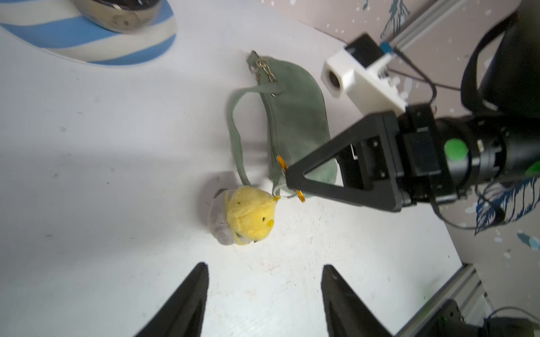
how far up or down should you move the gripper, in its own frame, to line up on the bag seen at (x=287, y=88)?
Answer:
Up by 44mm.
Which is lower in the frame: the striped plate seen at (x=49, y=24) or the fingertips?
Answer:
The fingertips.
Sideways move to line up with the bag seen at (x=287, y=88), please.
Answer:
Right by 43mm.
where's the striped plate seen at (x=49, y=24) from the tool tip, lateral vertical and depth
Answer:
Left by 250mm, then up by 126mm, then forward by 201mm.
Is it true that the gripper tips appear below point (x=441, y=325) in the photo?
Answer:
No.
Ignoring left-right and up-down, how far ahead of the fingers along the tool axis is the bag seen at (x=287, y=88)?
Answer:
344mm.
